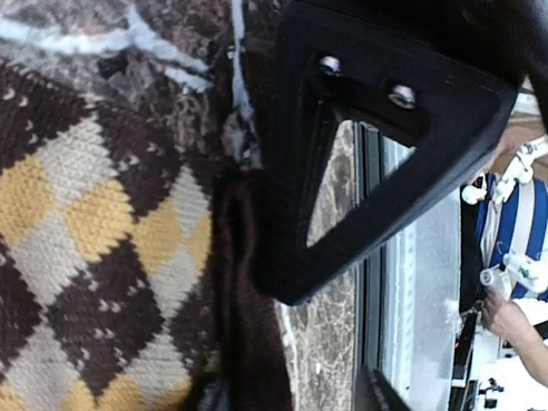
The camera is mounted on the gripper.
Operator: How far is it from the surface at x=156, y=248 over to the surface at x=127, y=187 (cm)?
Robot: 1.5cm
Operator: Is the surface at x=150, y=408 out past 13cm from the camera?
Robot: nope
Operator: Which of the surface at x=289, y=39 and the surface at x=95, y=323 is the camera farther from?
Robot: the surface at x=289, y=39
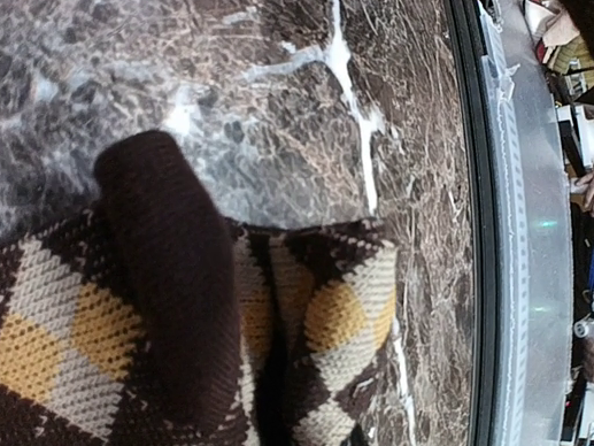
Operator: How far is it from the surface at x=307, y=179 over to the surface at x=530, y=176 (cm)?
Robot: 29.5cm
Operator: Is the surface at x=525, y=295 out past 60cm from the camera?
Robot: nope
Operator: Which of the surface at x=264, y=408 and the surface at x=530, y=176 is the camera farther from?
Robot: the surface at x=530, y=176
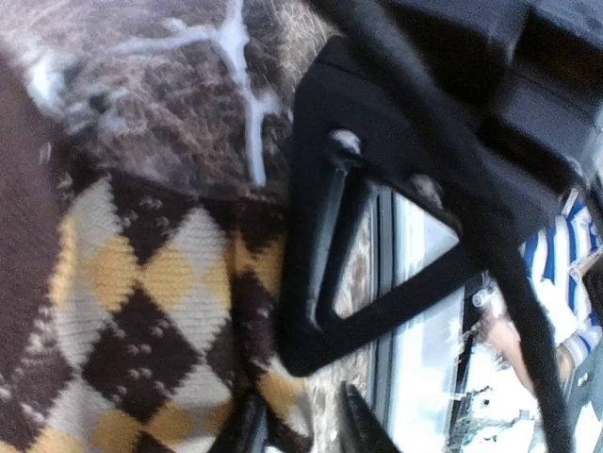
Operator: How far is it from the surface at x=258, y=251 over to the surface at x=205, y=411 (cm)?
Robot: 4.5cm
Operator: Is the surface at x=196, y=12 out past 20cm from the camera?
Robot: nope
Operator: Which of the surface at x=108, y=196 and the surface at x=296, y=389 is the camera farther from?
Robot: the surface at x=296, y=389
